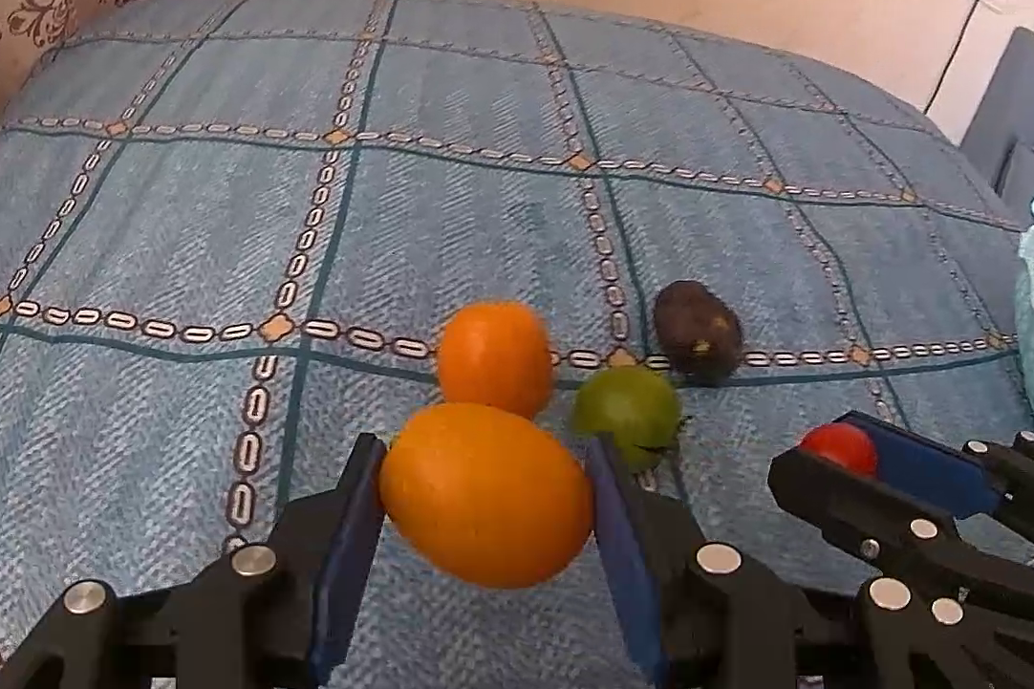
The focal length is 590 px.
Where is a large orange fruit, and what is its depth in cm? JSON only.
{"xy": [479, 487], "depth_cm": 10.3}
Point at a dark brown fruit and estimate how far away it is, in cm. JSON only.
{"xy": [696, 324], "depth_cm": 20.4}
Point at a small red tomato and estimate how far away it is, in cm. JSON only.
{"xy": [845, 444], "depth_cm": 13.5}
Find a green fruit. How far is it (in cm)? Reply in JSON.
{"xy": [627, 401], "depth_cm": 17.3}
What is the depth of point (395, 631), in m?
0.14
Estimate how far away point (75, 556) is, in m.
0.13
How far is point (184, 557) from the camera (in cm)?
13.8
